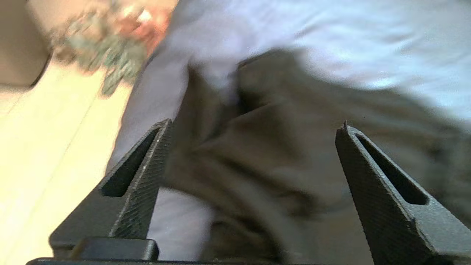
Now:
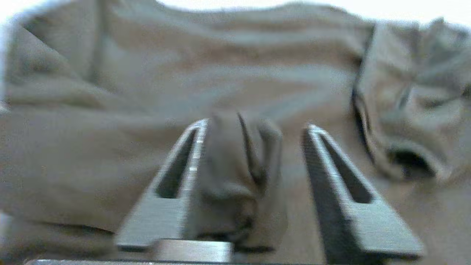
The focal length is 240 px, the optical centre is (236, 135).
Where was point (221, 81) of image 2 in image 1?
hidden
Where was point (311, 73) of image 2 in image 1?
[410, 154]
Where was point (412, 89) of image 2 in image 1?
out of view
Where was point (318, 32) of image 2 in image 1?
[417, 122]
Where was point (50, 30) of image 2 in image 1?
[250, 78]
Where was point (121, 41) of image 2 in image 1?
[293, 97]
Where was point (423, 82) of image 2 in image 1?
out of view
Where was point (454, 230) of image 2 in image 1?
out of view
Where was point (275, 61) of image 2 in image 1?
[386, 138]
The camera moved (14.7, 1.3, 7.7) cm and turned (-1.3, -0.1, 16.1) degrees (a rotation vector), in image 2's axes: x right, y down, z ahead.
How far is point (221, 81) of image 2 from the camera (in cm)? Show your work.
Same point in image 1: hidden, so can't triangulate
Depth ≈ 20.1 cm
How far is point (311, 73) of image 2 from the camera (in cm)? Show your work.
Same point in image 1: (410, 154)
Lens distortion: small
Corrected for the turn = (410, 154) rotated by (1.3, 0.1, -16.1) degrees = (408, 100)
Disparity in x = 408 - 311 = 97 px
Pixels from centre = 408 - 236 = 172 px
Depth = (focal length * move right - pixels from centre * move ahead) / disparity = (240 * 14.7 - 172 * 7.7) / 97 = (3528 - 1324.4) / 97 = 2203.6 / 97 = 22.7 cm
